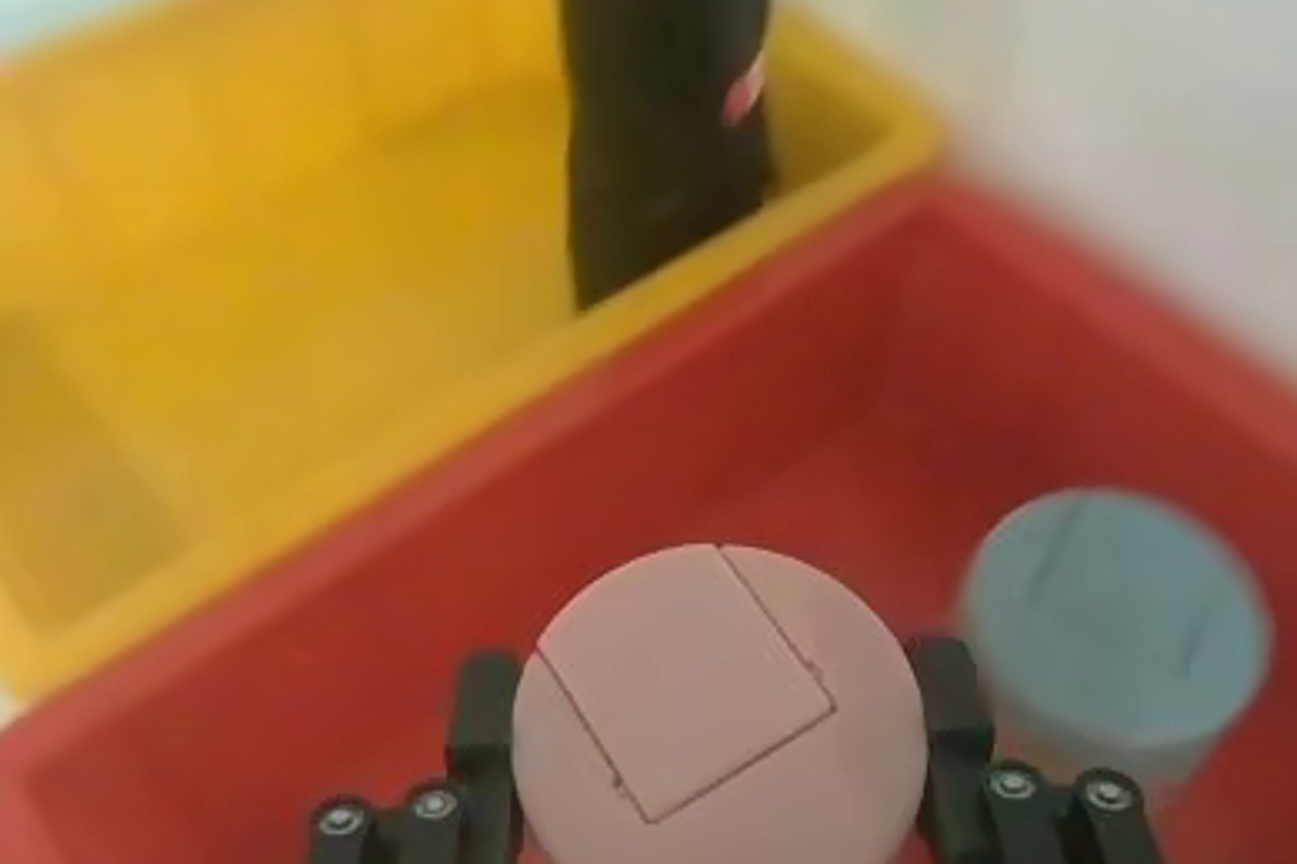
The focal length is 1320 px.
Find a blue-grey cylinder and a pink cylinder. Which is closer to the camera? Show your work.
Blue-grey cylinder: at (1115, 622), depth ~ 21.3 cm
Pink cylinder: at (708, 768), depth ~ 15.4 cm
Compare the depths: 15.4 < 21.3
Closer to the camera: pink cylinder
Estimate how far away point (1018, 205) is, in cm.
31.5
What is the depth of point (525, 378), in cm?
26.4
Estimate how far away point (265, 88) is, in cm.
37.5
